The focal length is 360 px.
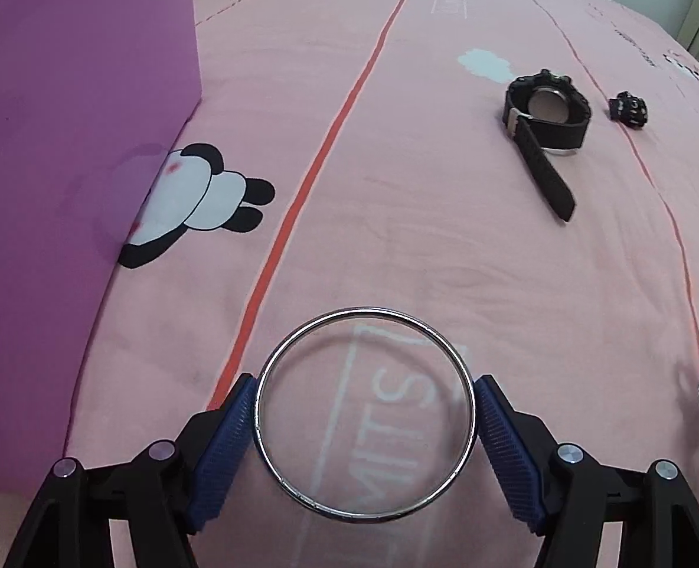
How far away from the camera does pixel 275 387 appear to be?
0.135 meters

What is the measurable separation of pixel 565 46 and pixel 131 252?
1.820 feet

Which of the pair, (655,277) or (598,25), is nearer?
(655,277)

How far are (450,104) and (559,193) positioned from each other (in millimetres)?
113

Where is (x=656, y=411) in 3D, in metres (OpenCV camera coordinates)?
(0.151, 0.063, 0.122)

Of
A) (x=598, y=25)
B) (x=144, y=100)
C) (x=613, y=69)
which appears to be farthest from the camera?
(x=598, y=25)

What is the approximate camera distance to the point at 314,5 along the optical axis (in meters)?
0.379

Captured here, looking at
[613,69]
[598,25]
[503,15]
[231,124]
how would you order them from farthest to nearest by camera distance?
[598,25], [503,15], [613,69], [231,124]

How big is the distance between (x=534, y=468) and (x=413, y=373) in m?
0.074

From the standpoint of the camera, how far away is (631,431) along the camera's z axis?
0.119m

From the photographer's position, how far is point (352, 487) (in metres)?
0.115

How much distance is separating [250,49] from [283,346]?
312 mm

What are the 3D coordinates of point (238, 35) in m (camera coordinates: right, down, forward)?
(-0.129, -0.280, 0.324)

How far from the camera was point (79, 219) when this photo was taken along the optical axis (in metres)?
0.126

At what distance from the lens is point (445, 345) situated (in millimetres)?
141

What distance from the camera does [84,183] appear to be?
0.124 m

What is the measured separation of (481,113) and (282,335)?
213mm

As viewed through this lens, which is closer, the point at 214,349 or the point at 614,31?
the point at 214,349

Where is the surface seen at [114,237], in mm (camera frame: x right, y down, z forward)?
(-123, -24, 158)

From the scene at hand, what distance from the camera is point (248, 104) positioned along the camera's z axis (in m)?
0.238

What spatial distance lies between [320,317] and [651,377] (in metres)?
0.169

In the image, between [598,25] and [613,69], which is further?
[598,25]

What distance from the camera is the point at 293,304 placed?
0.153 meters
